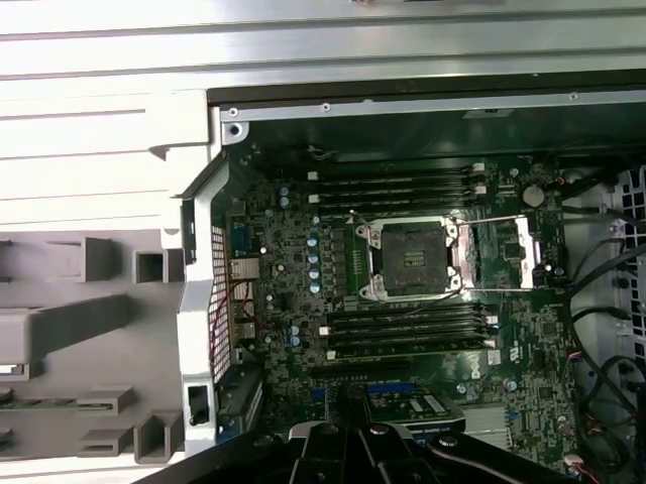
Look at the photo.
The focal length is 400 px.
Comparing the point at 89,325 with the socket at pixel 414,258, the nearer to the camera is the point at 89,325.
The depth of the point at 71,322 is 28.4 centimetres.
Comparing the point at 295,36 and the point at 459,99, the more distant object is the point at 295,36.
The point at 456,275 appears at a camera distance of 35.9 centimetres.
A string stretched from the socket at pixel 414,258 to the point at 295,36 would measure 24.3 centimetres.
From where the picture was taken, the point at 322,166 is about 36.0 centimetres away.
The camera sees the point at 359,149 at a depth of 32.4 centimetres.
